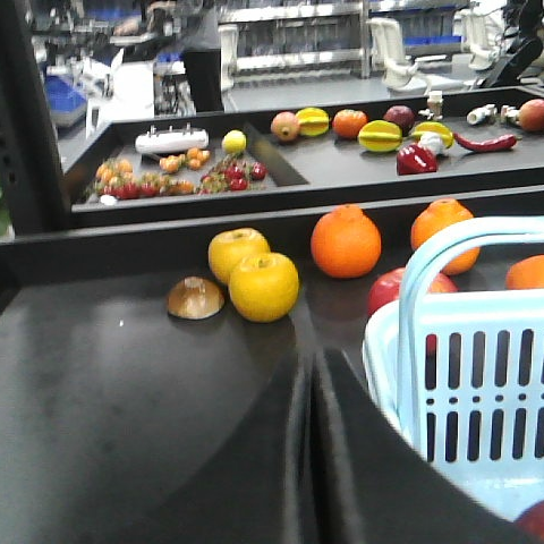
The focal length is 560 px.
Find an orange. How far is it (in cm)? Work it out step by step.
Pixel: (347, 238)
Edges: (320, 217), (369, 270)
Span in pixels = sqrt((369 - 320)^2 + (270 - 217)^2) = 72 px
Physical span: about 9.7 cm
Distance from the camera = focal length * physical span / span in pixels = 560 * 9.7 / 72 = 75.4 cm
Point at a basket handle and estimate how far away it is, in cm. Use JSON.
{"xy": [467, 235], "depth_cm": 24.3}
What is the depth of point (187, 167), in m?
1.315
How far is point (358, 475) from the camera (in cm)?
7.2
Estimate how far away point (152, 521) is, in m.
0.061
